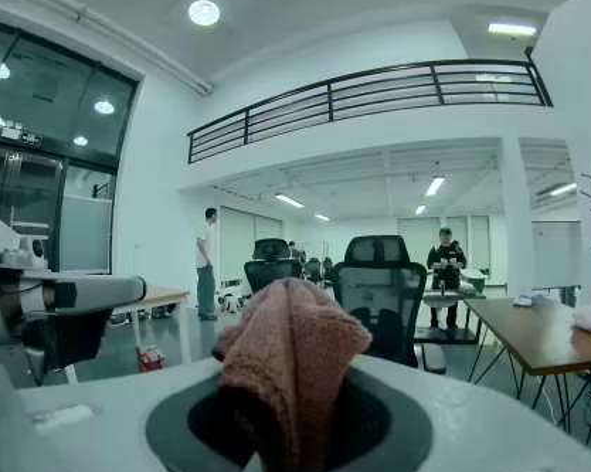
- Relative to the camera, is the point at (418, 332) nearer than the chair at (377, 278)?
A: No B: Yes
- A
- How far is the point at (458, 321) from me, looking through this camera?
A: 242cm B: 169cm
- A
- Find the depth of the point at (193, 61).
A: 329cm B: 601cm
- A
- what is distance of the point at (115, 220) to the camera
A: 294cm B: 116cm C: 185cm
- A
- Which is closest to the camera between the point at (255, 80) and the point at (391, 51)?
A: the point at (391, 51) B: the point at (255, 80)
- A
